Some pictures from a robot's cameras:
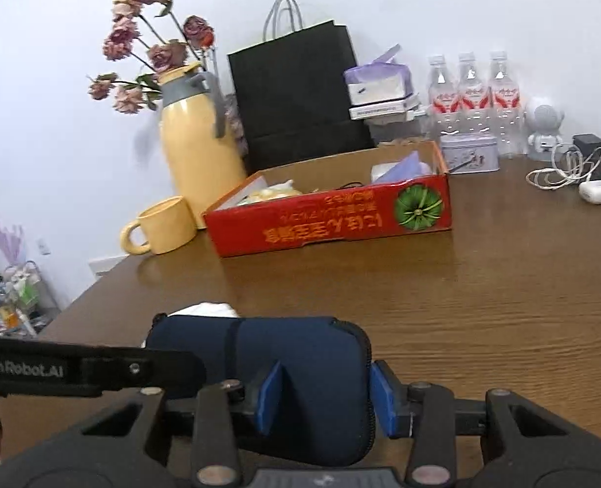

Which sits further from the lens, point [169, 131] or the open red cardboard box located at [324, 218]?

point [169, 131]

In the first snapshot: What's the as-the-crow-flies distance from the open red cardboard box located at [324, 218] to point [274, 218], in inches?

roughly 2.5 inches

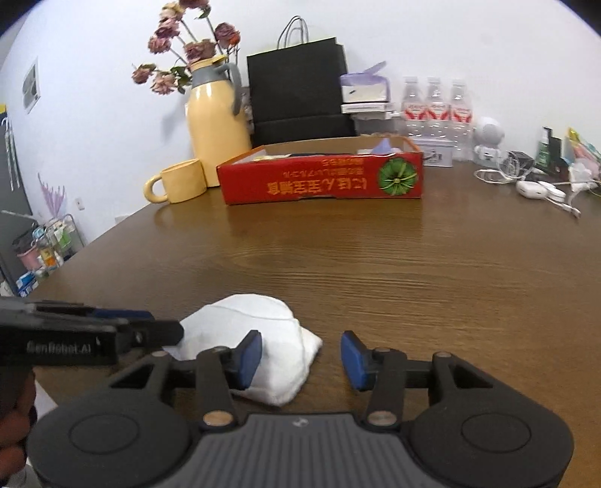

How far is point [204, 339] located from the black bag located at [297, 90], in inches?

roughly 25.1 inches

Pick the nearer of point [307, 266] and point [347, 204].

point [307, 266]

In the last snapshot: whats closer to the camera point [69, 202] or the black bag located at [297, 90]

the black bag located at [297, 90]

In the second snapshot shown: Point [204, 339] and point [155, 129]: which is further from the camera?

point [155, 129]

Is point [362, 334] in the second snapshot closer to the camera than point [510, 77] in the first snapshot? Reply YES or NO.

YES

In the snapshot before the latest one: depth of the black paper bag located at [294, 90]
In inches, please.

roughly 26.5 inches

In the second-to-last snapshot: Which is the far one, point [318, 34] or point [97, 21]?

point [97, 21]

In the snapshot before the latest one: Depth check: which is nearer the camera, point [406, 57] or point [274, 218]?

point [274, 218]

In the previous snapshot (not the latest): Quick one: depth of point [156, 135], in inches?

roughly 37.9 inches

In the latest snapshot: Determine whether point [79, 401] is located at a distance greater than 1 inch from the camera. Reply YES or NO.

YES

